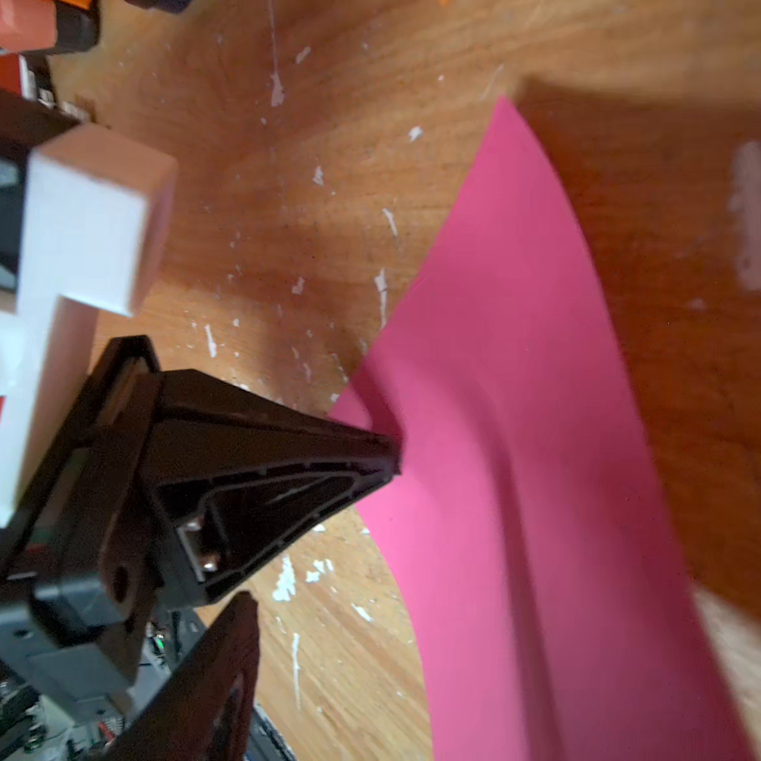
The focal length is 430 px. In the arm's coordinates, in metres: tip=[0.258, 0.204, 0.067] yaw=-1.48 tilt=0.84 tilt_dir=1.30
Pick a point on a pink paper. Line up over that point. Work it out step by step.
Pink paper: at (520, 526)
Where the gripper would land: (499, 529)
Offset right in the picture: about 0.005 m
Offset up in the picture: about 0.004 m
Picture right, in the arm's axes = (cos(yaw), sin(yaw)) = (cos(-1.48), sin(-1.48)) = (0.091, -0.996)
Picture up, in the arm's axes = (-sin(yaw), cos(yaw)) = (0.996, 0.091)
Move = offset right * picture right + offset up * picture up = 0.005 * (0.091, -0.996) + 0.004 * (0.996, 0.091) = (0.004, -0.005) m
Target = tip + move = (0.258, 0.204) + (0.004, -0.005) = (0.262, 0.199) m
Distance to move = sqrt(0.004^2 + (-0.005)^2) = 0.006 m
Already lined up (within 0.02 m)? 0.006 < 0.02, so yes
